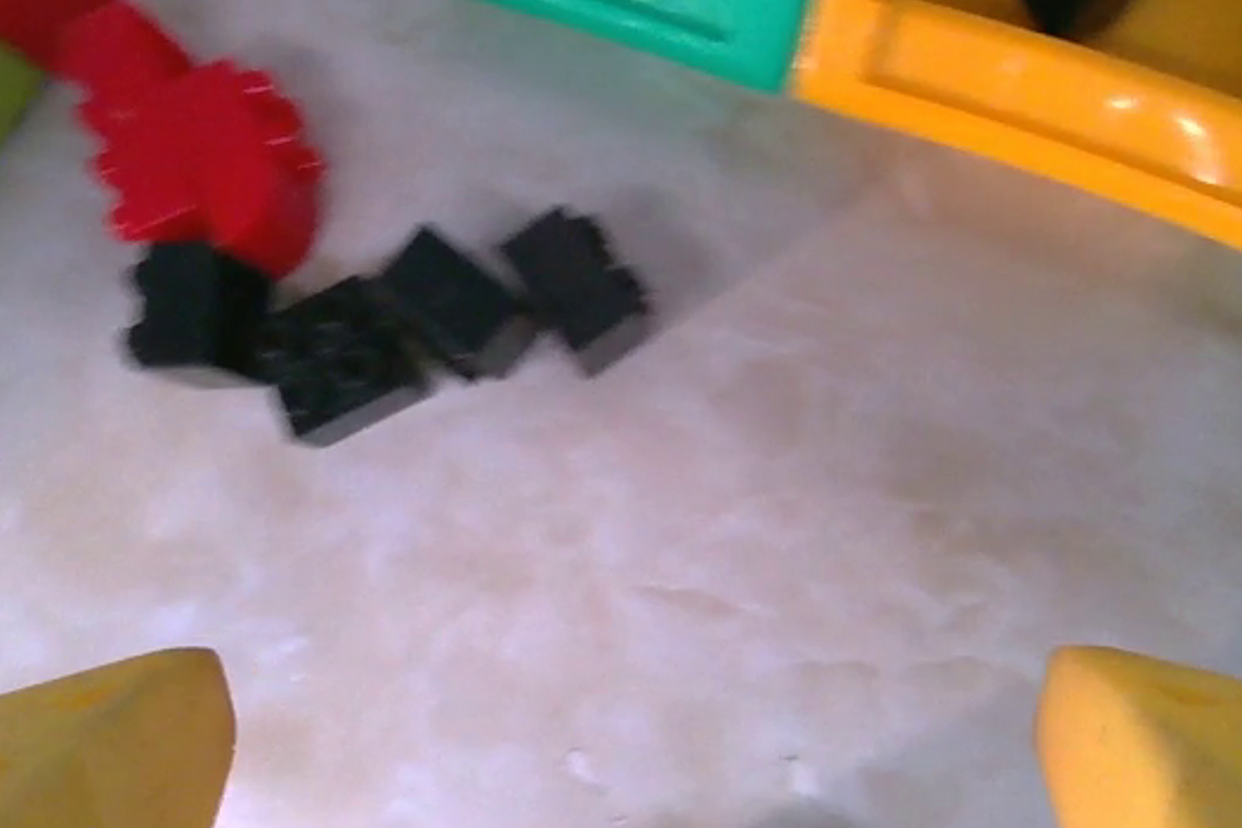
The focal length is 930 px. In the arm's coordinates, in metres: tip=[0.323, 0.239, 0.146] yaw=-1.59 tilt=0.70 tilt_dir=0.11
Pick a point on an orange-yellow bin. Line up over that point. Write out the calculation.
Orange-yellow bin: at (1056, 97)
Going straight down, the gripper lands at: (694, 625)
Gap right in the image ~ 0.082 m
Gap up in the image ~ 0.112 m
Image right, in the arm's axes = (cos(yaw), sin(yaw)) = (cos(-1.59), sin(-1.59)) = (-0.019, -1.000)
Image up, in the arm's axes = (-sin(yaw), cos(yaw)) = (1.000, -0.019)
Move = gap right * image right + gap up * image up = 0.082 * (-0.019, -1.000) + 0.112 * (1.000, -0.019) = (0.110, -0.084) m
Target = tip + move = (0.323, 0.239) + (0.110, -0.084) = (0.433, 0.155) m
Length of the move = sqrt(0.110**2 + (-0.084)**2) = 0.138 m
Already lined up (within 0.02 m)? 0.138 >= 0.02, so no
